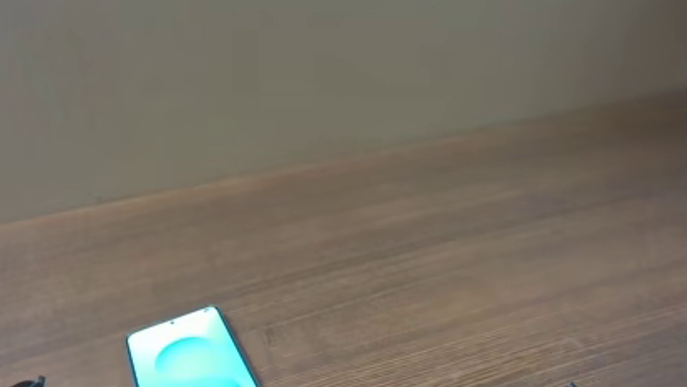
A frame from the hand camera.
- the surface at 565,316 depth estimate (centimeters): 38.0
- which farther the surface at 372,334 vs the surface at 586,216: surface at 586,216
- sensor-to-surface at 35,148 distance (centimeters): 54.7
